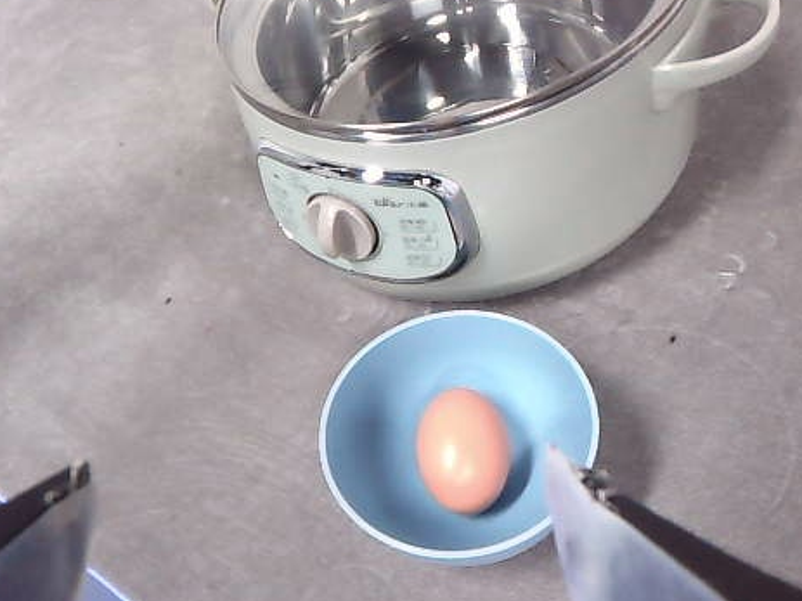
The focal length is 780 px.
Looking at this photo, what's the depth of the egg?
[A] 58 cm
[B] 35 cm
[B] 35 cm

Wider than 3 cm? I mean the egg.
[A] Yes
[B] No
[A] Yes

